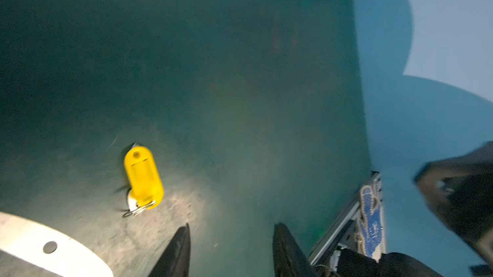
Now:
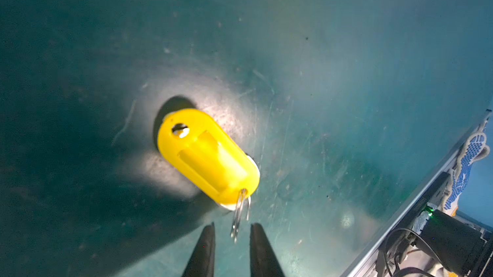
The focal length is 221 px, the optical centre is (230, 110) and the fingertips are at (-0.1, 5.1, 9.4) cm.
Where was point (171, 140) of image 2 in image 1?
[132, 155]
